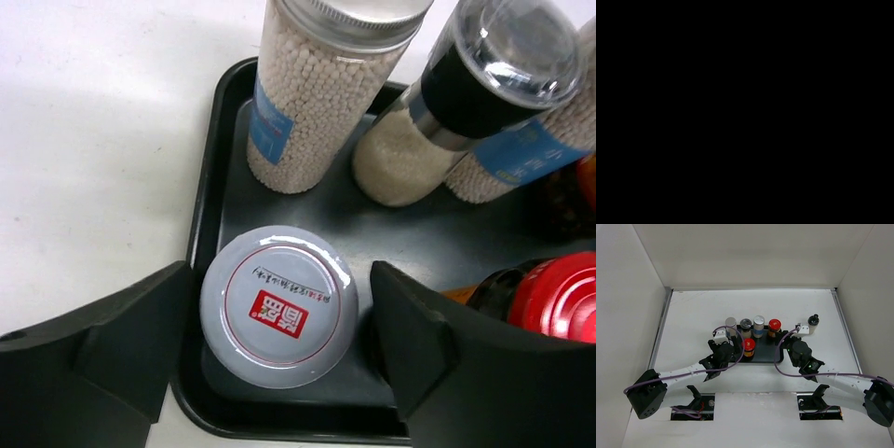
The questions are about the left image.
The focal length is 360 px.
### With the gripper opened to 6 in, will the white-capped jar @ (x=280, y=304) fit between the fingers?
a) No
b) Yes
b

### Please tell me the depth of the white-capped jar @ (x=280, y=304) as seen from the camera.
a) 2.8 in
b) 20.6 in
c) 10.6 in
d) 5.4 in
d

